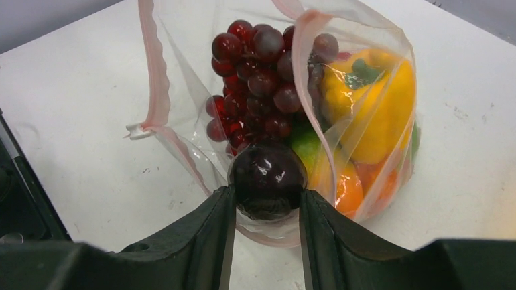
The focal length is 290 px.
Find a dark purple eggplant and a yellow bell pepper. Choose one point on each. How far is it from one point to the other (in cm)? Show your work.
Dark purple eggplant: pixel (267, 175), depth ~ 13.4 cm
Yellow bell pepper: pixel (376, 98), depth ~ 19.8 cm
Gap across the image ~ 8.7 cm
Depth gap = 19.8 - 13.4 = 6.4 cm
Straight-line distance = sqrt(gap across the image**2 + depth gap**2) = sqrt(8.7**2 + 6.4**2) = 10.8 cm
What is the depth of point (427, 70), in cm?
46.2
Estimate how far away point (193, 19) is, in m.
0.528
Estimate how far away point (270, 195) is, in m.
0.133
